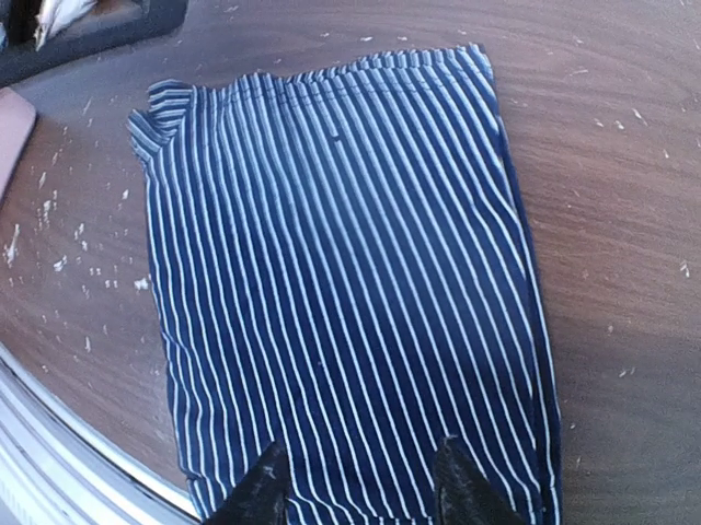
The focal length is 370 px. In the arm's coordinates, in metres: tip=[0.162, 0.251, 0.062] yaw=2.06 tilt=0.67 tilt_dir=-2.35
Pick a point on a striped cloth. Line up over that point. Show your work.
Striped cloth: pixel (346, 294)
Going straight down, the gripper lands at: (391, 421)
Offset right in the image ≈ -0.017 m
Offset up in the image ≈ 0.055 m
Image right, in the arm's axes = (cos(yaw), sin(yaw)) = (cos(2.06), sin(2.06)) = (-0.470, 0.883)
Image up, in the arm's axes = (-sin(yaw), cos(yaw)) = (-0.883, -0.470)
Move = offset right × image right + offset up × image up = -0.017 × (-0.470, 0.883) + 0.055 × (-0.883, -0.470) = (-0.041, -0.041) m
New position = tip + move = (0.162, 0.251) + (-0.041, -0.041) = (0.121, 0.210) m
Length of the move = √((-0.041)² + (-0.041)²) = 0.058 m
Lined up to begin with (within 0.02 m)? 0.058 ≥ 0.02, so no
